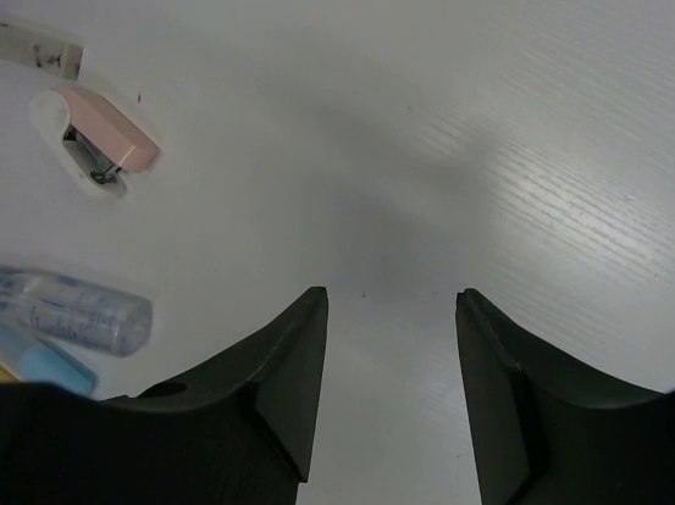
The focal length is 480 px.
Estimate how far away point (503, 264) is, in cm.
26.2
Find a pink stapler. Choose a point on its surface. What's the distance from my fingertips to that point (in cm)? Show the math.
Where the fingertips would meet: at (390, 299), depth ≈ 14.9 cm
Pink stapler: at (95, 143), depth ≈ 26.1 cm
Ahead = object depth - fingertip depth = 26.1 - 14.9 = 11.2 cm
Right of the fingertips ≈ -16.4 cm
Down from the fingertips ≈ -6.9 cm
Distance = sqrt(ahead^2 + right^2 + down^2) = sqrt(11.2^2 + (-16.4)^2 + (-6.9)^2) = 21.0 cm
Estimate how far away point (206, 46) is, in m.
0.272
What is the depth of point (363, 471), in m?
0.291
